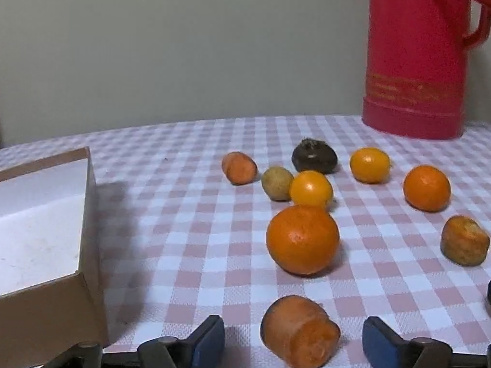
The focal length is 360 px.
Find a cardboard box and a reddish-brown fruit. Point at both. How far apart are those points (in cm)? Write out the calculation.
Cardboard box: at (35, 290), depth ~ 12.3 cm
Reddish-brown fruit: at (297, 331), depth ~ 13.8 cm
Gap across the image ~ 11.2 cm
Depth gap = 13.8 - 12.3 = 1.5 cm
Total distance = sqrt(gap across the image**2 + depth gap**2) = sqrt(11.2**2 + 1.5**2) = 11.3 cm
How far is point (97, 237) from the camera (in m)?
0.232
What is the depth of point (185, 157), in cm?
38.2
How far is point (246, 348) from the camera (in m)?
0.161
